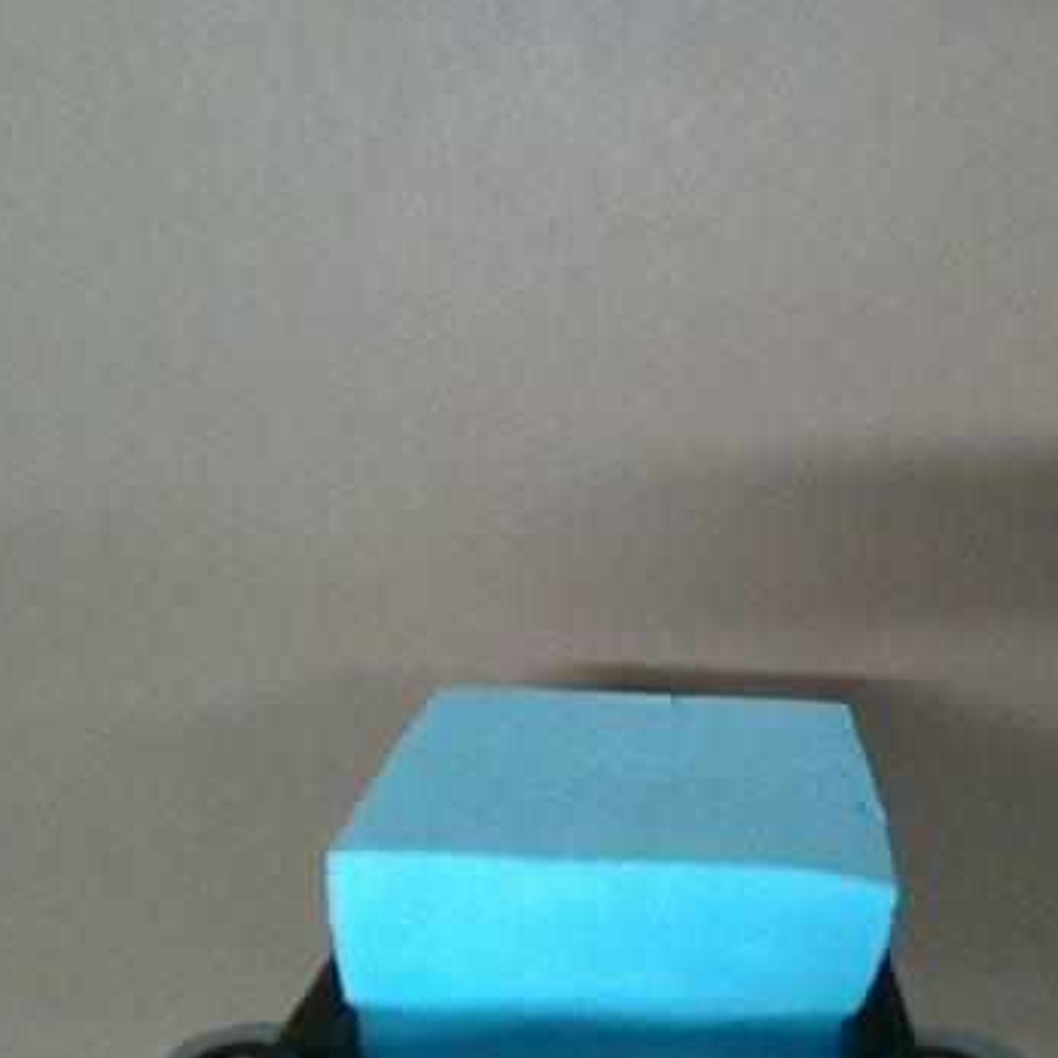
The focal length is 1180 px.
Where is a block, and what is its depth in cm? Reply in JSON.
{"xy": [611, 900], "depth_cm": 12.5}
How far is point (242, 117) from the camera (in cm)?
21.3
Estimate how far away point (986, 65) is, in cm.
19.7
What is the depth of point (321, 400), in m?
0.221
